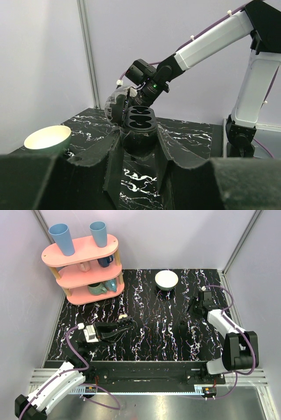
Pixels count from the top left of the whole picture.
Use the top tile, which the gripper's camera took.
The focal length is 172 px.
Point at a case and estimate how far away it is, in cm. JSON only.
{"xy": [141, 118], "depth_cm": 13.8}
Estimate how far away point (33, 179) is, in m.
0.032
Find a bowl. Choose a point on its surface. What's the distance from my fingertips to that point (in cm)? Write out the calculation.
Where the fingertips would meet: at (139, 128), depth ~ 14.9 cm
Bowl: at (47, 136), depth ~ 65.1 cm
Forward = object depth - fingertip depth = 65.1 - 14.9 = 50.2 cm
Right of the fingertips ~ -35.6 cm
Down from the fingertips ~ 9.7 cm
Total distance = sqrt(forward**2 + right**2 + down**2) = sqrt(50.2**2 + (-35.6)**2 + 9.7**2) = 62.3 cm
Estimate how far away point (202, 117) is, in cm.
85.0
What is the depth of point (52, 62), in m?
0.777
